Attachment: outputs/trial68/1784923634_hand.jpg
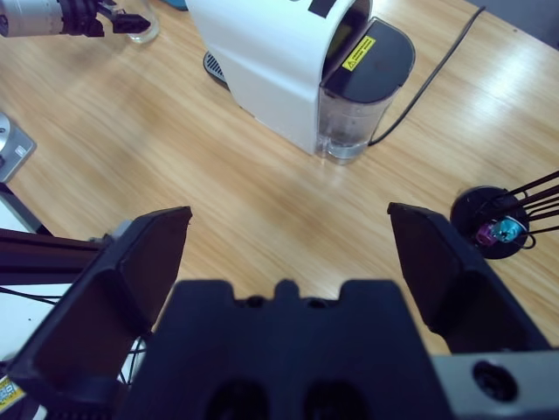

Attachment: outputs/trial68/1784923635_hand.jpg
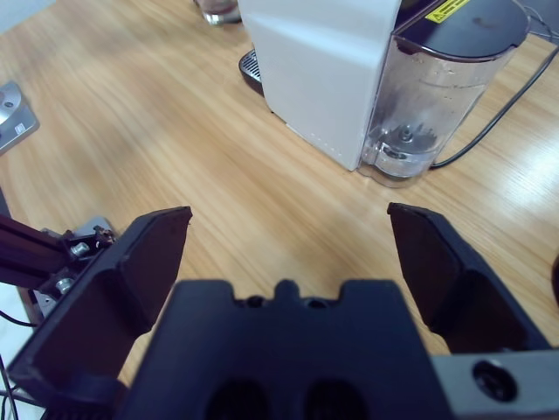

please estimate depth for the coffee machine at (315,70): 259 millimetres
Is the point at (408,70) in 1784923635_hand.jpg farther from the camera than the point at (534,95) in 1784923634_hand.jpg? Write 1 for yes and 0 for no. 0
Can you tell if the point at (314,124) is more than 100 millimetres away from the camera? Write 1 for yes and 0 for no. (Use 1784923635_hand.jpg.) 1
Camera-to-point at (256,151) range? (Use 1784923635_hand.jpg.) 364 millimetres
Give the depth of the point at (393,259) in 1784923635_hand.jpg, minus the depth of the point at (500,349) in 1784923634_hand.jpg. 221 millimetres
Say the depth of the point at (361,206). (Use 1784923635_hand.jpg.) 313 millimetres
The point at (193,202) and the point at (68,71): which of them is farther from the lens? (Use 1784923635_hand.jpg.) The point at (68,71)
